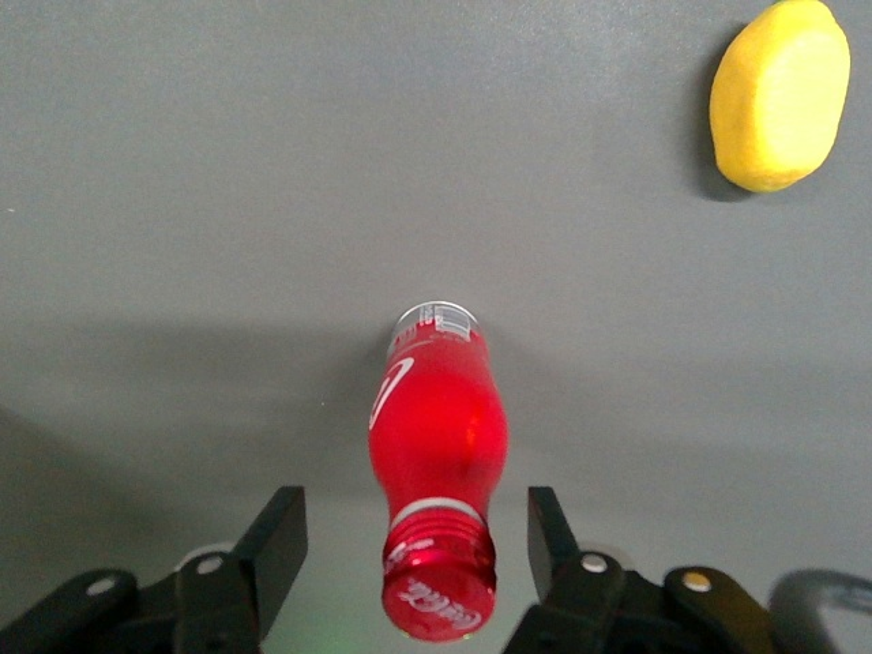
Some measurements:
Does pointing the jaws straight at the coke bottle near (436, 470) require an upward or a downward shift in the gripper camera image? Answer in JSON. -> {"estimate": "up"}
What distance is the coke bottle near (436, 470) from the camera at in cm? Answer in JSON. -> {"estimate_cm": 14.7}
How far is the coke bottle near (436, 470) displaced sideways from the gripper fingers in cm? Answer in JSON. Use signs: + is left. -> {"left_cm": -0.8}
